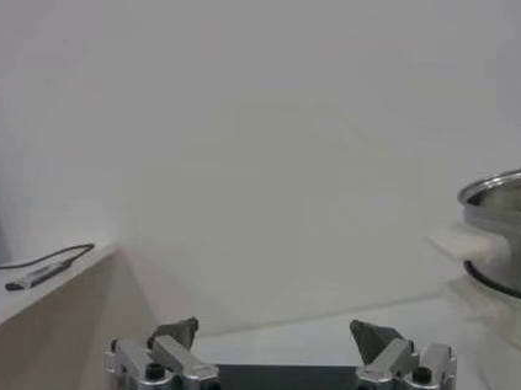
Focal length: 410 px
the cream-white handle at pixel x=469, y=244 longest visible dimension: 75 mm
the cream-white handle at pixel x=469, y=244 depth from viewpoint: 360 mm
